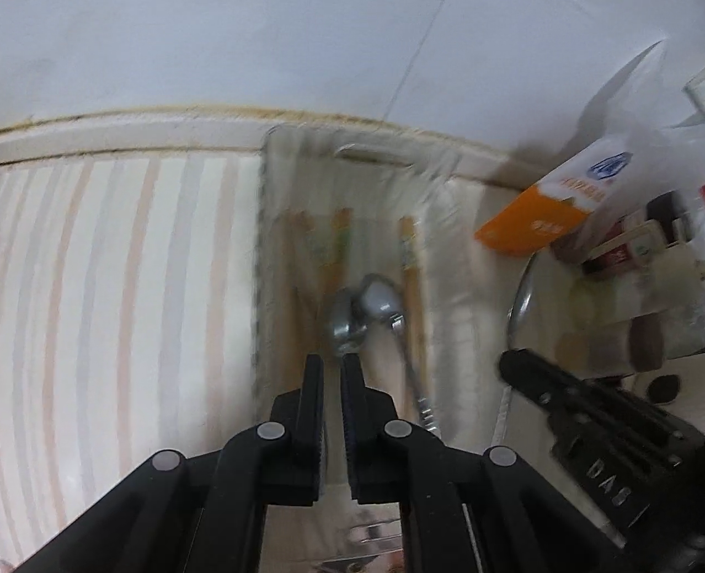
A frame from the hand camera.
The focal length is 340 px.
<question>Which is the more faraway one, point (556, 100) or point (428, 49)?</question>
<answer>point (556, 100)</answer>
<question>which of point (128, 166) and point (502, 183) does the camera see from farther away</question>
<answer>point (502, 183)</answer>
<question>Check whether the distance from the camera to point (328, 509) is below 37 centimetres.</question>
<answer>yes</answer>
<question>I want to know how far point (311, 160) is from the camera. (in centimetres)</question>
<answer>roughly 30.4 centimetres</answer>
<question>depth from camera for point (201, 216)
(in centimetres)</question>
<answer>roughly 27.2 centimetres</answer>
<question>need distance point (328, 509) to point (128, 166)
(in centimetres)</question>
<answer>roughly 36.2 centimetres</answer>
